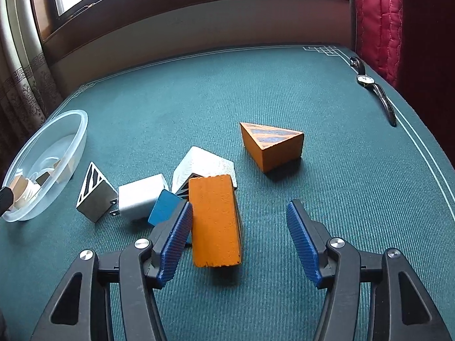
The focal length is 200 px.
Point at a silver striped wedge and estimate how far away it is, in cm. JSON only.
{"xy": [96, 192], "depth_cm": 14.6}
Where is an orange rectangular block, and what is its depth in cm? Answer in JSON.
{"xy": [215, 222], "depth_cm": 11.5}
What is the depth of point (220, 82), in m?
0.304
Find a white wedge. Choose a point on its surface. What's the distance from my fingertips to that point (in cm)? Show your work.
Where the fingertips would meet: at (242, 206), depth ≈ 12.9 cm
White wedge: at (204, 166), depth ≈ 15.8 cm
Ahead = object depth − fingertip depth = 15.8 − 12.9 = 2.9 cm
Right of the fingertips ≈ -3.0 cm
Down from the fingertips ≈ -2.4 cm
Total distance = √(ahead² + right² + down²) = √(2.9² + (-3.0)² + (-2.4)²) = 4.8 cm
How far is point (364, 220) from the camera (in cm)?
12.8
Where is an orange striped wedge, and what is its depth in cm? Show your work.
Position in the image: (273, 146)
Opposite edges: (265, 174), (272, 126)
Apparent size = √((272 − 265)² + (174 − 126)²) = 49 px
Physical size ≈ 4.1 cm
Depth = focal length × physical size / apparent size = 200 × 4.1 / 49 = 16.7 cm
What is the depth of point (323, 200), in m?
0.147
